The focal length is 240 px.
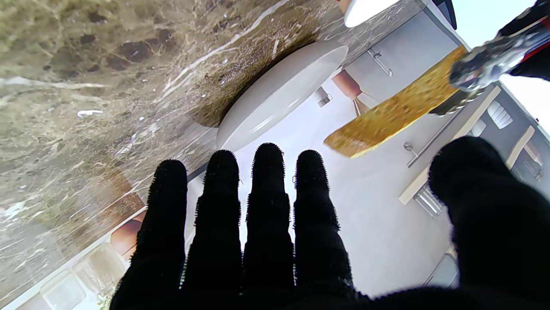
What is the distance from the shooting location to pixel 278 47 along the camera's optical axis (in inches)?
10.04

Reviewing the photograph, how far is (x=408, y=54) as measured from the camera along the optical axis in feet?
2.702

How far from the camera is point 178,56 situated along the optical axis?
159mm

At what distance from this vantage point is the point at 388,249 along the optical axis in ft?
2.185

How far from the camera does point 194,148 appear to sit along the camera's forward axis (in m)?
0.382

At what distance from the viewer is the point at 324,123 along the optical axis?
757 mm

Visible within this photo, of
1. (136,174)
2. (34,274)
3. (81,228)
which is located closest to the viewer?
(136,174)

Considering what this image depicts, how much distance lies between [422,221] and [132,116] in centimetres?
78.2

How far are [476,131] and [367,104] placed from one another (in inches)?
14.43

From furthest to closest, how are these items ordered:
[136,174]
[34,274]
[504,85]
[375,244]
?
[504,85]
[375,244]
[34,274]
[136,174]

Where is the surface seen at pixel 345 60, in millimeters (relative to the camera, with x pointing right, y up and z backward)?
(221, 266, -667)

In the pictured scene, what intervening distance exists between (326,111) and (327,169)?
0.190 meters

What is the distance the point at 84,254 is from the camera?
0.499 m

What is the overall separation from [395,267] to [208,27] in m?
0.753

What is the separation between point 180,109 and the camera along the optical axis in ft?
0.752

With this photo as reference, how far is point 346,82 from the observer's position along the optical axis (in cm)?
79.4

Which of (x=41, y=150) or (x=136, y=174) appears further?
(x=136, y=174)

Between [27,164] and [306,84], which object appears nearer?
[27,164]

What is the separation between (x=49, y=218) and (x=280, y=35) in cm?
30.5

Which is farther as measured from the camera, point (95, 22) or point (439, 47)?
point (439, 47)

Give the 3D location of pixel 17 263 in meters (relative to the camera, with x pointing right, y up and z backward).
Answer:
(-0.315, -0.137, -0.287)

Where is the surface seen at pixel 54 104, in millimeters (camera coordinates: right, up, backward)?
(-115, 27, -125)

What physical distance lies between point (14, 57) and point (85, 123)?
6.9 centimetres
